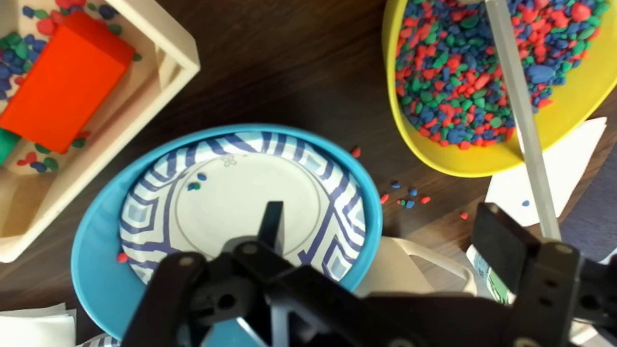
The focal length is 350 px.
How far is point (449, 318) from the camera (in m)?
0.087
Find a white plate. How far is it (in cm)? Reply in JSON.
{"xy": [198, 198], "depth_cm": 24.0}
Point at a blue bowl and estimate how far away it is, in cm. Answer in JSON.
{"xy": [110, 288], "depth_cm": 20.2}
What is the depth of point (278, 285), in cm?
9.1
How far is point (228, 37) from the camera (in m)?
0.204
